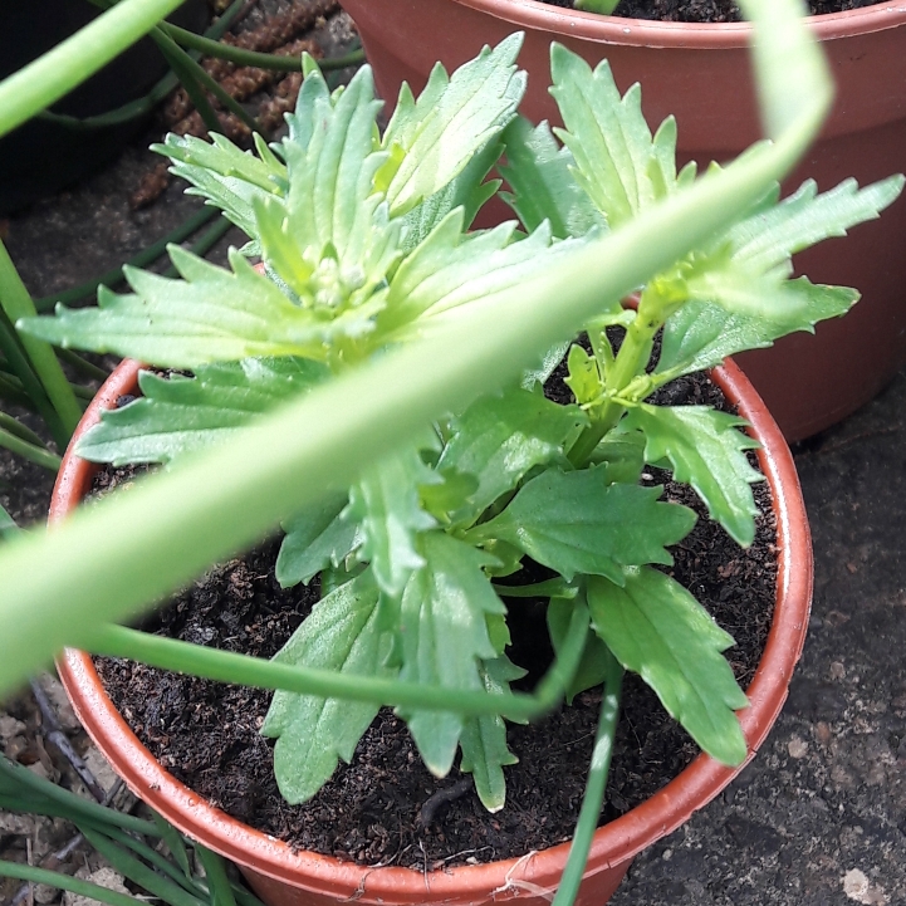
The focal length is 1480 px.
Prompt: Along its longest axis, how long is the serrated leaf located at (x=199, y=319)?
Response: 0.059 metres

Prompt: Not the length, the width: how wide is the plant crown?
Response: 0.161 metres

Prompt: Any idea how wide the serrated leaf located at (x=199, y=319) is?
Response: 0.018 metres

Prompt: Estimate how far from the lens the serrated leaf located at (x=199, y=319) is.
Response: 0.253 metres

